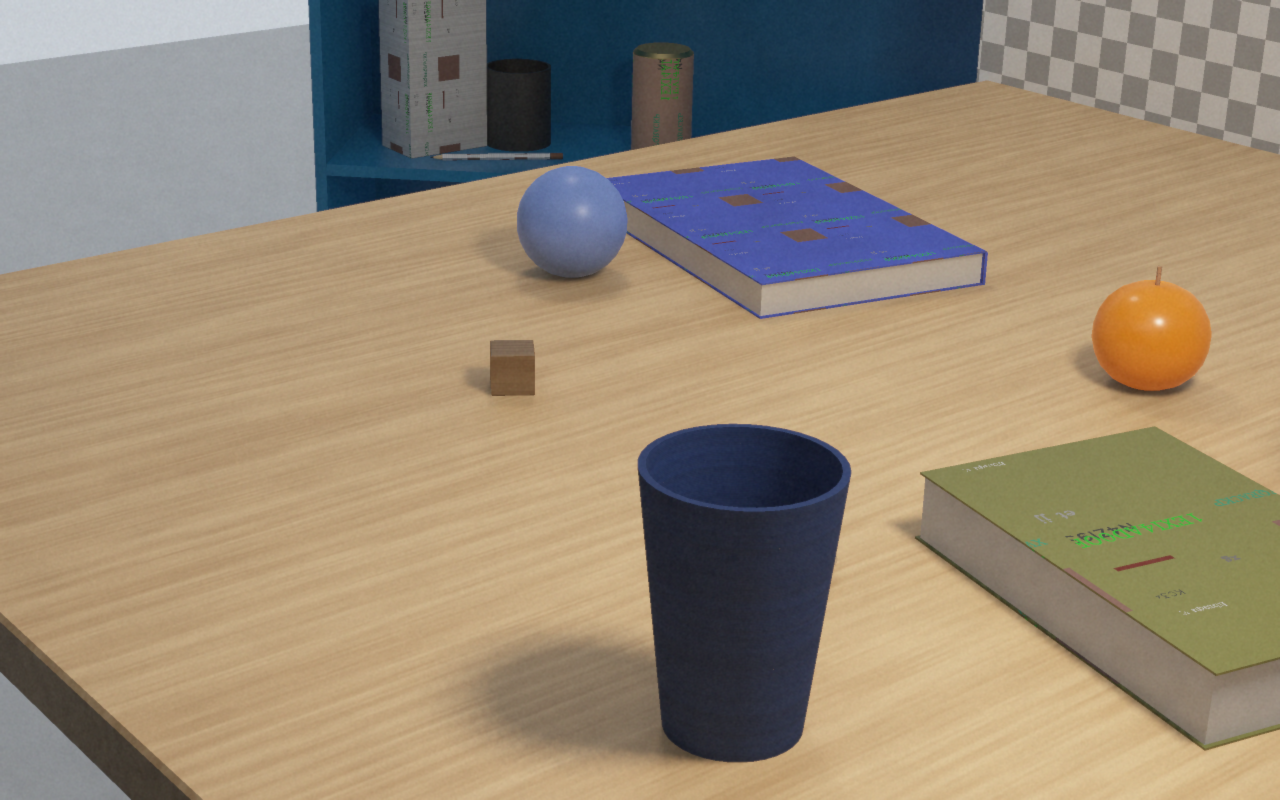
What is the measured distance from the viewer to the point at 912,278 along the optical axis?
3.929 ft

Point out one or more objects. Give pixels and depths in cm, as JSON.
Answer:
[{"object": "book", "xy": [792, 237], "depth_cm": 123.0}, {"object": "ball", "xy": [571, 221], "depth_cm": 117.6}]

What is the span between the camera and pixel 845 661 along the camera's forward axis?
2.600 ft

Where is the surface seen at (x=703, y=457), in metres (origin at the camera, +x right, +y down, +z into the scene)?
(0.023, 0.021, 0.740)

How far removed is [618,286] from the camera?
1.204m

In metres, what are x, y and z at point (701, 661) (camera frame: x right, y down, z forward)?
(0.022, 0.092, 0.706)

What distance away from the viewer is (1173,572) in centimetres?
79.9

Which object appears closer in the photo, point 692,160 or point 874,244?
point 874,244

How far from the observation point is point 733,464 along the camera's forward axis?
74.3 cm

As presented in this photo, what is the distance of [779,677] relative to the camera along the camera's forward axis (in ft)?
2.327

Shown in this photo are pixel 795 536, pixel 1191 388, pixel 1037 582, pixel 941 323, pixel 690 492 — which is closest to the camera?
pixel 795 536

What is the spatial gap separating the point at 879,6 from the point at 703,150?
2.807 feet

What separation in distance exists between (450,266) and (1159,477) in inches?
19.79

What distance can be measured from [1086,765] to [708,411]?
13.75 inches

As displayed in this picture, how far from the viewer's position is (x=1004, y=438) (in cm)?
100.3

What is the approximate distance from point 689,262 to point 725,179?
5.30 inches

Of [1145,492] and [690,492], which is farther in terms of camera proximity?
[1145,492]

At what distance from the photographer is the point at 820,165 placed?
146.2 cm
